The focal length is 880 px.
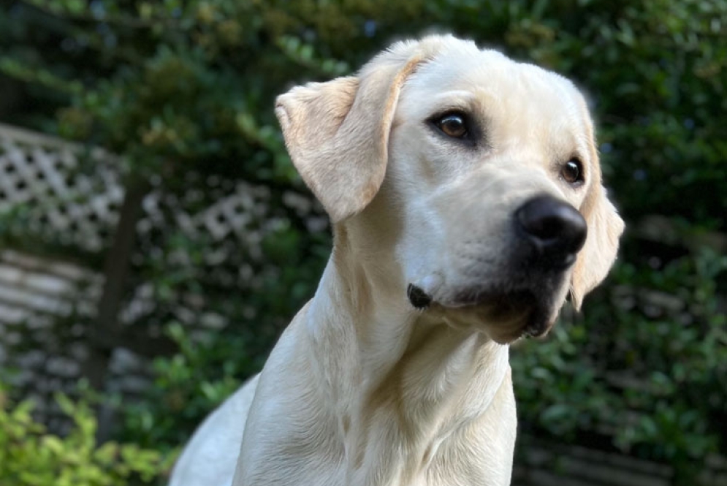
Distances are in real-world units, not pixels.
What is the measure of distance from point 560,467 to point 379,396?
2.48 meters

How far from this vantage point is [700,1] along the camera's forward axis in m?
3.93

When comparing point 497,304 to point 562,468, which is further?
point 562,468

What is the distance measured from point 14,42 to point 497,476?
8.64 metres

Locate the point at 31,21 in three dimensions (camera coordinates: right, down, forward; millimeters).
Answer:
(-3492, -2330, 9234)

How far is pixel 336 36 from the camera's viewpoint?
4445 mm

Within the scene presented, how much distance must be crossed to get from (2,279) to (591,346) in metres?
3.88

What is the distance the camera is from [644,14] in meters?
4.00

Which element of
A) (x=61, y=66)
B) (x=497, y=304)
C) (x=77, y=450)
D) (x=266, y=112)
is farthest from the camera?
(x=61, y=66)

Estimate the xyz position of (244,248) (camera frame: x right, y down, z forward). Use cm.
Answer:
(-66, 3, 485)

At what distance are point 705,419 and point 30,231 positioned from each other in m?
3.88

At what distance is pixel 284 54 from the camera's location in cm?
457

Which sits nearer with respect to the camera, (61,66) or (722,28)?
(722,28)

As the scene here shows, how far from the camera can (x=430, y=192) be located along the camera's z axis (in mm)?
1966

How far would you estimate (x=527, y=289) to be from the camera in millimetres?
1771

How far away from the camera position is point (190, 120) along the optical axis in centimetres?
463

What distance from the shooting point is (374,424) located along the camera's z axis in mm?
2154

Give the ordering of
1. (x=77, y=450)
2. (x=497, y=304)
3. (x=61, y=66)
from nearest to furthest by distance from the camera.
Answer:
(x=497, y=304)
(x=77, y=450)
(x=61, y=66)

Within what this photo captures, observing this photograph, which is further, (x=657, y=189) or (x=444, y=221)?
(x=657, y=189)

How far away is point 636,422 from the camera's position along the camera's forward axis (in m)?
4.22

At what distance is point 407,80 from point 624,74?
7.37 feet

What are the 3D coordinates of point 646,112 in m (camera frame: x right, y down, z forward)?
(1.37, -0.63, 4.24)

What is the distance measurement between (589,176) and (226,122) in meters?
2.63
